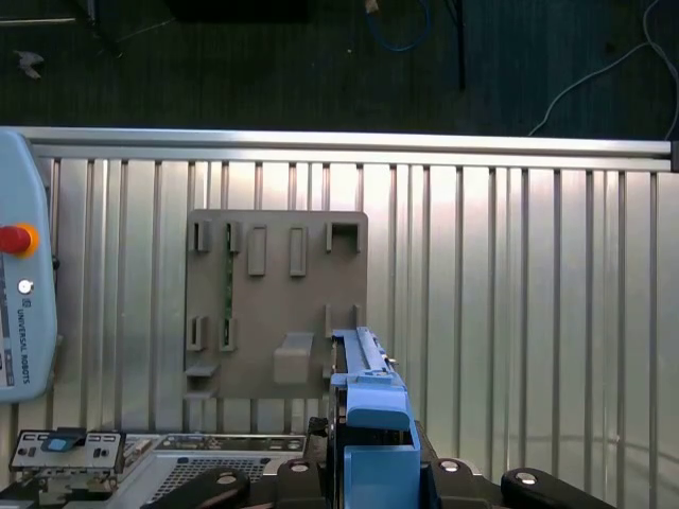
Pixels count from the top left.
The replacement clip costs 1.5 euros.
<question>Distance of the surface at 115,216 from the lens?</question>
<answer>488 millimetres.</answer>
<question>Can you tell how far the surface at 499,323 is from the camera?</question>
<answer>499 millimetres.</answer>
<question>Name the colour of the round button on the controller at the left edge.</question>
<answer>Red</answer>
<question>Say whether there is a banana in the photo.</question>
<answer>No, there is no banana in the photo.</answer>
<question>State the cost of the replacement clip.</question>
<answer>1.5 euros</answer>
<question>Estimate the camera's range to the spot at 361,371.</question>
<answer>135 millimetres.</answer>
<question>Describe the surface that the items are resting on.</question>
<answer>The items are resting on a silver metal table with a grooved surface.</answer>
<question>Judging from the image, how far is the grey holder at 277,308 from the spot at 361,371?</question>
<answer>354 millimetres.</answer>
